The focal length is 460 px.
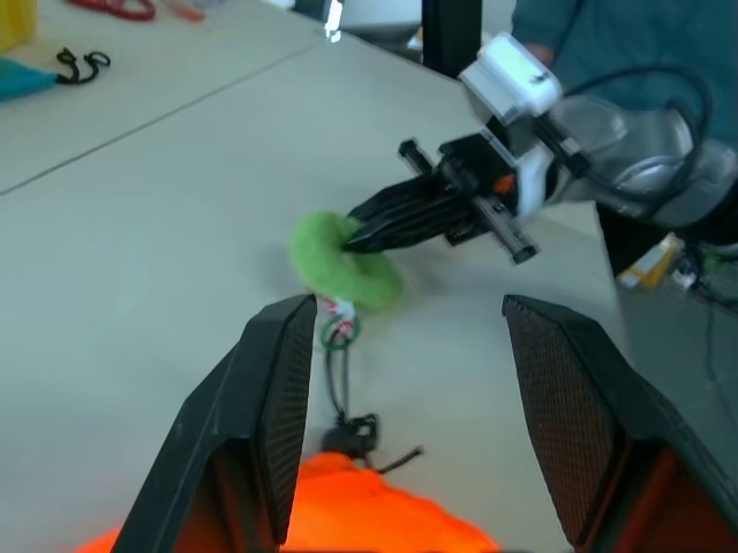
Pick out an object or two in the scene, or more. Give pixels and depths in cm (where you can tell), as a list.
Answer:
- pouch (345,525): 15.1 cm
- ring (340,259)

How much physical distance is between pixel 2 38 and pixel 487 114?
37.7cm

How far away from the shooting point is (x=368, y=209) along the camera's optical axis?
265 millimetres

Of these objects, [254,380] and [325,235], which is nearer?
[254,380]

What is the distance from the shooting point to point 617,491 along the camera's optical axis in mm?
63

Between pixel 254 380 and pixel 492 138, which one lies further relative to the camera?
pixel 492 138

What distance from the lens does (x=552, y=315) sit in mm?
84

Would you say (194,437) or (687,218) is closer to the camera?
(194,437)

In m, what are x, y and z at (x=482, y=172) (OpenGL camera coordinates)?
(0.064, 0.060, -0.258)

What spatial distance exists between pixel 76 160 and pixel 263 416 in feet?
1.002

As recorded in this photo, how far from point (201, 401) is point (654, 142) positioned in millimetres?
313

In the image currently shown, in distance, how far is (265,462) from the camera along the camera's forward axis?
2.51 inches

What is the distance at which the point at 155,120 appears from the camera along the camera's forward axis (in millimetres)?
360

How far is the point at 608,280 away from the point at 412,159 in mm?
225

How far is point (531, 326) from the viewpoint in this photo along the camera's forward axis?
0.091 meters

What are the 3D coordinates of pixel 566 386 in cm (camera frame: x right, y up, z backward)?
(3.2, -1.8, -7.4)

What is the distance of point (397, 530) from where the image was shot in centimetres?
15.6

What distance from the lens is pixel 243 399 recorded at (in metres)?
0.065
